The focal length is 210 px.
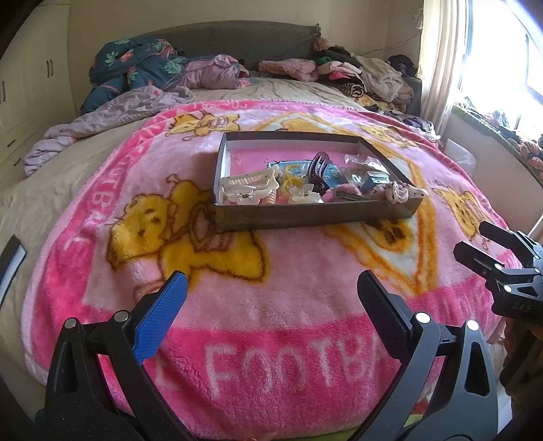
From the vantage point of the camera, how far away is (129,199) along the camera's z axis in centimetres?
28.0

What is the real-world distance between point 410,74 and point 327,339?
7.764 ft

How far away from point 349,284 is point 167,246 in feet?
0.671

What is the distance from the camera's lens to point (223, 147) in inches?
13.92

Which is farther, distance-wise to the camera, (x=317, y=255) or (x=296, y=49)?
(x=296, y=49)

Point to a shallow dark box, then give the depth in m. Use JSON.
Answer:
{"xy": [305, 215], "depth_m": 0.238}

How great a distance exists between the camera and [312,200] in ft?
0.849

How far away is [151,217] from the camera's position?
246mm

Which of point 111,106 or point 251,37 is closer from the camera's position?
point 111,106

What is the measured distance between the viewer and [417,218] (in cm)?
28.5

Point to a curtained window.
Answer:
[475, 68]

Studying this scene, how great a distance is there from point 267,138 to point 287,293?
0.306 m

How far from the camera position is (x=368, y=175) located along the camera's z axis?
298mm

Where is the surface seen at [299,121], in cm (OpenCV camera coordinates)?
(8.3, -27.6, 56.4)

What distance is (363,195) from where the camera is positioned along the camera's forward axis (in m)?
0.261

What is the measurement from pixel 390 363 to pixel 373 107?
183.6 cm

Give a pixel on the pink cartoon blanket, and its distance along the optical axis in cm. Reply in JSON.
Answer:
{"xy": [288, 288], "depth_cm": 20.1}

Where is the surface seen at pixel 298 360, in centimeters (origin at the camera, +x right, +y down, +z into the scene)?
(2.4, 12.6, 15.2)

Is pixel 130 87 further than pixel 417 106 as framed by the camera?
No

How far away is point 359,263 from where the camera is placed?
22.5 centimetres
